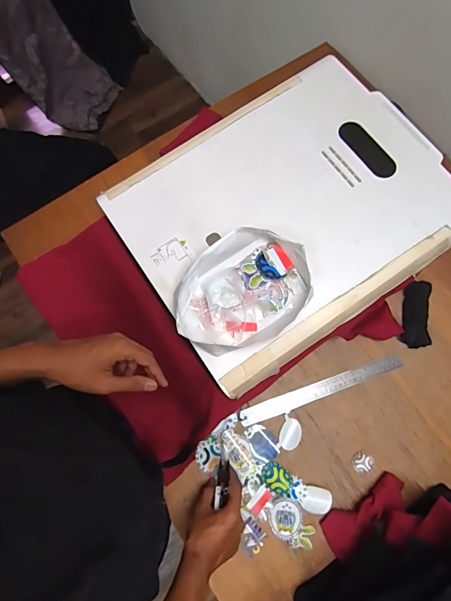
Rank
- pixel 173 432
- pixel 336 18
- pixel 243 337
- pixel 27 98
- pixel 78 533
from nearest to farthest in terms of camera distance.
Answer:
pixel 78 533 → pixel 243 337 → pixel 173 432 → pixel 336 18 → pixel 27 98

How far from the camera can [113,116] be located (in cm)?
180.4

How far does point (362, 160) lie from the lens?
1.991ft

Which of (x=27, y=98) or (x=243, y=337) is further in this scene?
(x=27, y=98)

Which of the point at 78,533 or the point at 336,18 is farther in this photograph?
the point at 336,18

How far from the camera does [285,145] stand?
61.0cm

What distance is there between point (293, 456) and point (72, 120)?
186.1 cm

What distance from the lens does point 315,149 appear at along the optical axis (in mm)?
608

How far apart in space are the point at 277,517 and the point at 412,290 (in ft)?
1.623

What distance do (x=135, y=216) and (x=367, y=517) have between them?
2.051 ft

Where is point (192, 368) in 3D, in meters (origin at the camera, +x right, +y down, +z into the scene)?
(-0.056, 0.115, 0.604)

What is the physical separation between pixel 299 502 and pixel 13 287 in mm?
1471

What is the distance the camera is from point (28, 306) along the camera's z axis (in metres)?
1.537

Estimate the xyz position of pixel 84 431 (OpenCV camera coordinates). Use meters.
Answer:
(-0.164, 0.153, 0.414)

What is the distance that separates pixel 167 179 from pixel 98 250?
194mm

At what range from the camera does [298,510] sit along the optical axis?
0.612 metres

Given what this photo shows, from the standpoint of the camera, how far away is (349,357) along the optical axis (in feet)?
2.253

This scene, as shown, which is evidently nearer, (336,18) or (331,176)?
(331,176)

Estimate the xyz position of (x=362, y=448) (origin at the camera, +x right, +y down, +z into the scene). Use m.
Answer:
(0.248, 0.269, 0.643)

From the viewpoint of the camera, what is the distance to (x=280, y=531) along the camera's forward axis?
0.604m

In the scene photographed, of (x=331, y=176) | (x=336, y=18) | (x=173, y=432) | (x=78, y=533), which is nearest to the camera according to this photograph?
(x=78, y=533)

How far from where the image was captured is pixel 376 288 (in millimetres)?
547

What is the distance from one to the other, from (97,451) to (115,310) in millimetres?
325
